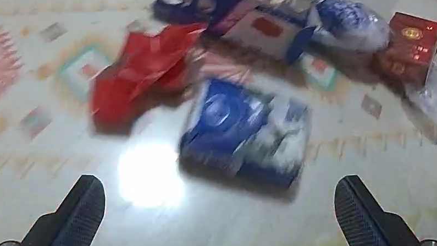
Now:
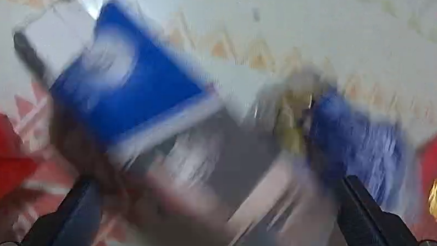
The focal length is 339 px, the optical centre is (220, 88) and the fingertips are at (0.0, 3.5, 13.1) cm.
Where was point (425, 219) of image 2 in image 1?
[401, 38]
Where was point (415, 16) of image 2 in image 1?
out of view
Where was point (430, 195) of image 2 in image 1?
[400, 32]
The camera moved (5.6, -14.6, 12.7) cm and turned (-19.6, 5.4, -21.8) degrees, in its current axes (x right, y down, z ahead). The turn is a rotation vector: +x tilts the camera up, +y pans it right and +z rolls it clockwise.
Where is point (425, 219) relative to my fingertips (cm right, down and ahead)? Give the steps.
Match in image 1: (401, 38)
Lens distortion: too large to triangulate
Depth by eye ≈ 14.9 cm
Right of the camera ≈ 11.1 cm
Down from the camera ≈ 7.1 cm
From the fingertips = (right, down, depth) - fingertips = (11.1, 7.1, 14.9) - (0.0, 3.5, 13.1) = (11.1, 3.6, 1.8) cm
Would the fingertips close on that exact spot? no
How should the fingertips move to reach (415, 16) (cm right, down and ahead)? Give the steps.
Match in image 1: out of view, so can't triangulate
Depth by eye ≈ 23.6 cm
Right of the camera ≈ 15.7 cm
Down from the camera ≈ -5.7 cm
From the fingertips = (right, down, depth) - fingertips = (15.7, -5.7, 23.6) - (0.0, 3.5, 13.1) = (15.7, -9.2, 10.5) cm
Would the fingertips close on that exact spot? no
